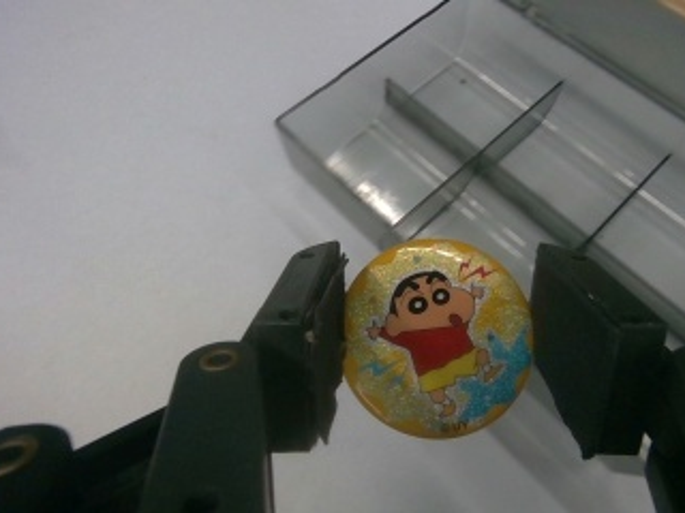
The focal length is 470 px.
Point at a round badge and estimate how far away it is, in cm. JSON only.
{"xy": [437, 313], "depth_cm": 8.7}
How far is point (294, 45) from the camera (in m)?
0.264
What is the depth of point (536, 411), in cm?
18.4
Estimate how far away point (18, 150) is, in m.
0.236
